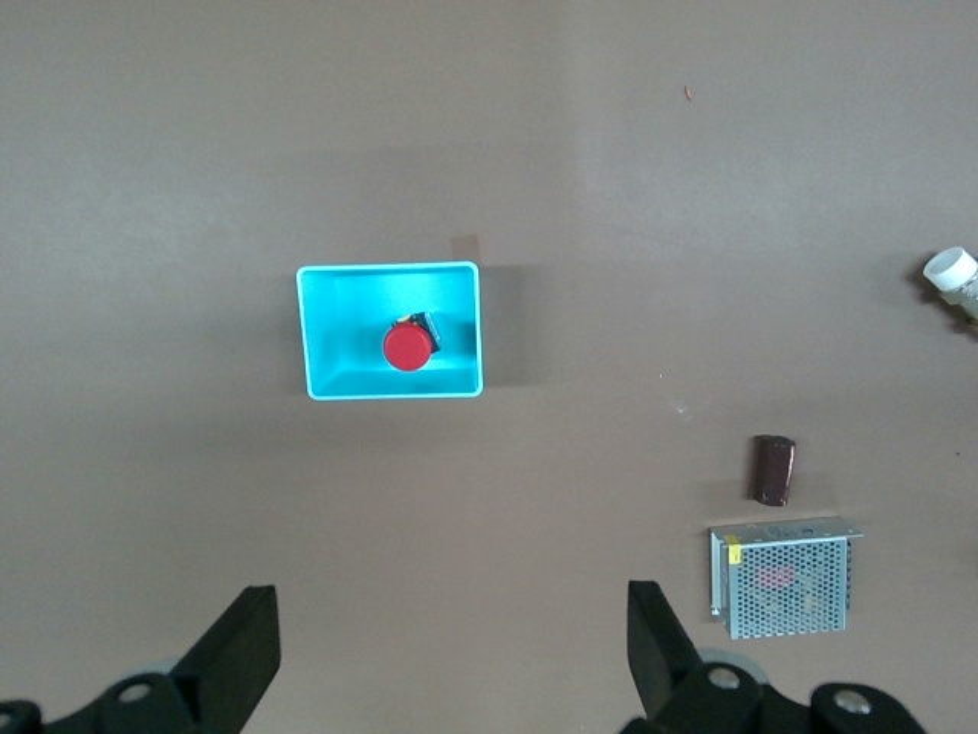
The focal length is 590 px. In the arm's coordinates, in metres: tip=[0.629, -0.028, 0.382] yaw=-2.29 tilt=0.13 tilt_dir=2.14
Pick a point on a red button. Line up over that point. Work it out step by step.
Red button: pixel (405, 343)
Where the gripper would land: (497, 351)
Gap right in the picture ≈ -0.069 m
Gap up in the picture ≈ 0.022 m
Picture right, in the arm's axes = (cos(yaw), sin(yaw)) = (cos(-2.29), sin(-2.29)) = (-0.659, -0.752)
Picture up, in the arm's axes = (-sin(yaw), cos(yaw)) = (0.752, -0.659)
Move = gap right * picture right + gap up * picture up = -0.069 * (-0.659, -0.752) + 0.022 * (0.752, -0.659) = (0.062, 0.037) m
Goal = tip + move = (0.629, -0.028) + (0.062, 0.037) = (0.691, 0.009) m
Distance to move = sqrt(0.062^2 + 0.037^2) = 0.072 m
Lined up before the move (within 0.02 m)? 0.072 >= 0.02, so no
